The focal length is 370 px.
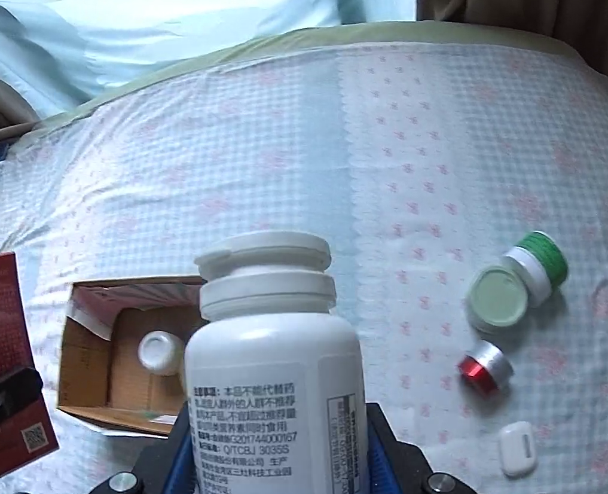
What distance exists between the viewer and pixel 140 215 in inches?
22.31

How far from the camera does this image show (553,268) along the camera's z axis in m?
0.327

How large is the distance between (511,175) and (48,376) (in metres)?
0.793

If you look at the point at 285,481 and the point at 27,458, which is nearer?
the point at 285,481

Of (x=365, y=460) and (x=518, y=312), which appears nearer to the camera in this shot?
(x=365, y=460)

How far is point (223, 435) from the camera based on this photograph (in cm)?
7.6

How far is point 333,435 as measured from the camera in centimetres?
7.7

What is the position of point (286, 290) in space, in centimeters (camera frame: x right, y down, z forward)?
(-0.4, 1.1, 8.8)

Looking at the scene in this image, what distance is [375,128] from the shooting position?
519 mm

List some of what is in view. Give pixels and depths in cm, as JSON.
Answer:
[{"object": "pale green jar", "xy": [498, 299], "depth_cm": 35.3}, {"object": "white earbud case", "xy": [518, 448], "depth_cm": 29.9}, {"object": "green-lidded jar", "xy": [539, 260], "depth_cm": 33.1}, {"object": "white pill bottle", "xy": [276, 418], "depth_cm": 7.5}, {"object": "open cardboard box", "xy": [88, 341], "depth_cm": 43.4}, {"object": "small white jar", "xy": [158, 351], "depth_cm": 41.2}]

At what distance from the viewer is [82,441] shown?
0.431 metres

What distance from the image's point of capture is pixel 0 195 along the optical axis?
0.770 meters

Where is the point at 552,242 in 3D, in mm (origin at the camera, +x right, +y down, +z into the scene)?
(271, -19, 335)

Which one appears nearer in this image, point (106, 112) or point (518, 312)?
point (518, 312)

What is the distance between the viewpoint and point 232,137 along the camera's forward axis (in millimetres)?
579

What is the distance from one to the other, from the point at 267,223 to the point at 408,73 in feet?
1.149

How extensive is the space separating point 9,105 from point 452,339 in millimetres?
1379

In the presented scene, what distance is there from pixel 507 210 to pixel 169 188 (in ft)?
1.653
